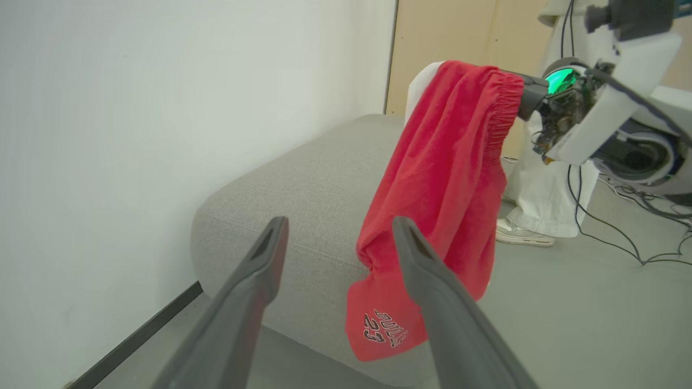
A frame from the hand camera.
* **depth of point (366, 288):** 31 cm
* **the red shorts seen at (432, 178) distance from point (186, 295):** 75 cm
* **range to point (186, 295):** 71 cm
* **the red shorts seen at (432, 178) distance to camera:** 24 cm
* **point (453, 239) camera depth:** 24 cm
* **lens-to-point (439, 241) distance:** 23 cm
* **point (526, 110) depth value:** 22 cm
